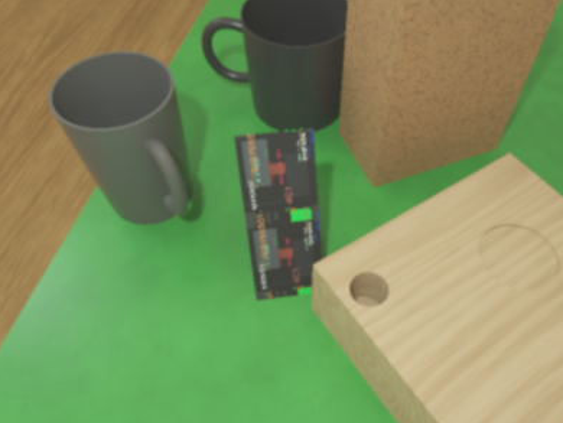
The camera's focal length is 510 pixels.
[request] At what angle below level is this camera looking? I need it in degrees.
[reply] 52 degrees.
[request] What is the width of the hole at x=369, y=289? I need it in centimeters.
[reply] 2.5 cm.
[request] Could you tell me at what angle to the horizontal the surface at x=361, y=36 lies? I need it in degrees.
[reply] 90 degrees.
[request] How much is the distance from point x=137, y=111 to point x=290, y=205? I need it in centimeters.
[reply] 15.8 cm.
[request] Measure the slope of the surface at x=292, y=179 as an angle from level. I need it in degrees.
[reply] 61 degrees.
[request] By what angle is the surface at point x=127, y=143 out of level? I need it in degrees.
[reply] 88 degrees.
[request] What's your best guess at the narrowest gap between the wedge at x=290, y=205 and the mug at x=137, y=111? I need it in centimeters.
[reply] 3.9 cm.
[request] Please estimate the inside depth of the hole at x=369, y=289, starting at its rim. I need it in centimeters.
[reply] 3.3 cm.
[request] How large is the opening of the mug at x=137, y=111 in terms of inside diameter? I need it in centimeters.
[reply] 7.7 cm.
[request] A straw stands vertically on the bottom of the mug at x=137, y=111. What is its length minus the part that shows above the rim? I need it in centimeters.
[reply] 10.6 cm.
